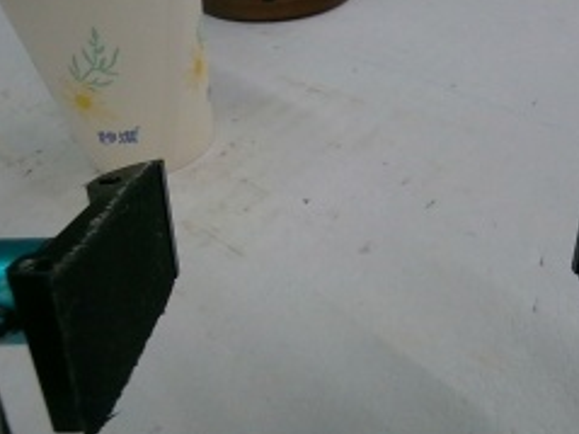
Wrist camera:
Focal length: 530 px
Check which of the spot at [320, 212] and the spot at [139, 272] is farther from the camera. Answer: The spot at [320, 212].
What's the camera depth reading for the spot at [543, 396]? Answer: Roughly 128 mm.
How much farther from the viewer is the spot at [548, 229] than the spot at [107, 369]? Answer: Roughly 90 mm.
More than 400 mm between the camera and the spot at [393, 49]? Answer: No.
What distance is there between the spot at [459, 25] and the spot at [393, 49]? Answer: Roughly 51 mm.
